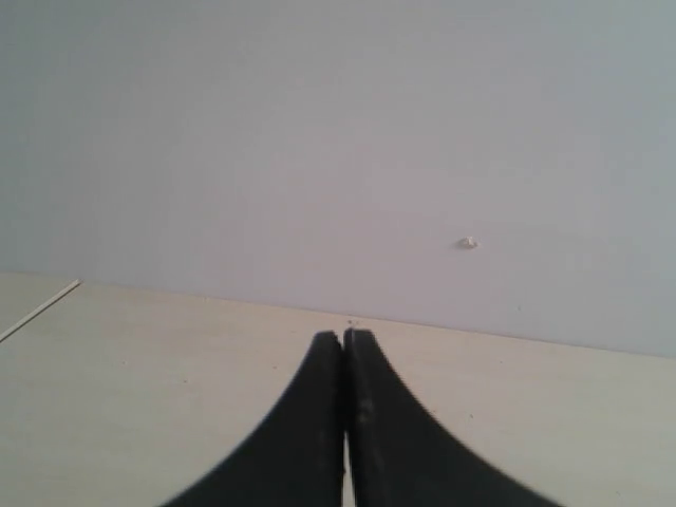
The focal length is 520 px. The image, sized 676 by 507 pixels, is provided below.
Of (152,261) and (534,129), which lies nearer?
(534,129)

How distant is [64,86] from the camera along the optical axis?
0.641 meters

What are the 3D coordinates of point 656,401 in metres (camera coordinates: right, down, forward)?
(0.364, 0.195, 0.597)

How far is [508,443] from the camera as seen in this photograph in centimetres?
49.3

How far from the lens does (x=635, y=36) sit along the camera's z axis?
22.74 inches

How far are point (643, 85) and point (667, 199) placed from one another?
5.63 inches

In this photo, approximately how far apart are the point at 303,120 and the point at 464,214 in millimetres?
235

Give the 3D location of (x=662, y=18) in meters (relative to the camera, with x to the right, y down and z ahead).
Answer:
(0.354, -0.230, 0.569)

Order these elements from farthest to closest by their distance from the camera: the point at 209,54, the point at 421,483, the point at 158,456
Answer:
the point at 209,54 > the point at 158,456 > the point at 421,483

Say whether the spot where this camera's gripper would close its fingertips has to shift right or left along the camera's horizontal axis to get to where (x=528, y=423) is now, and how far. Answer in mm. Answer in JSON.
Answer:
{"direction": "right", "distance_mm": 192}

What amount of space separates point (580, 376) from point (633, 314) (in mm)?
128

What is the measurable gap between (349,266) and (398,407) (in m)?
0.618

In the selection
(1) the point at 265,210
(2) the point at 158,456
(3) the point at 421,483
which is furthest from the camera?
(1) the point at 265,210

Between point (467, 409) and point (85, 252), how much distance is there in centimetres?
53.5

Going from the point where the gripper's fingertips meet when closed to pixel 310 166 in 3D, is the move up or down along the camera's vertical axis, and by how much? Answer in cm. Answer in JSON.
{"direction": "up", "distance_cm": 11.2}

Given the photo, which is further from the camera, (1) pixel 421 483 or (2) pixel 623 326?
(2) pixel 623 326

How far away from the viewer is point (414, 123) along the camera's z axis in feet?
2.067

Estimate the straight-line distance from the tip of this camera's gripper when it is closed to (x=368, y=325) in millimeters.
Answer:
595

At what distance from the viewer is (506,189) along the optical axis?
64.9cm

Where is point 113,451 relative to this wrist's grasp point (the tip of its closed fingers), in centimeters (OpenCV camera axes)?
(-18.4, 15.0, 31.1)

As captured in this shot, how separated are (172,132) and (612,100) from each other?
52.3cm

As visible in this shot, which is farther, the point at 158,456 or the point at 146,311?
the point at 146,311

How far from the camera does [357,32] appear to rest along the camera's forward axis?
599 mm

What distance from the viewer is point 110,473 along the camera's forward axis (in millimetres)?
407

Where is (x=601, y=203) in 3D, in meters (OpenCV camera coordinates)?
(0.325, -0.033, 0.643)

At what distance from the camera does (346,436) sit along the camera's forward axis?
0.102m

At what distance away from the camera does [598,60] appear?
23.20 inches
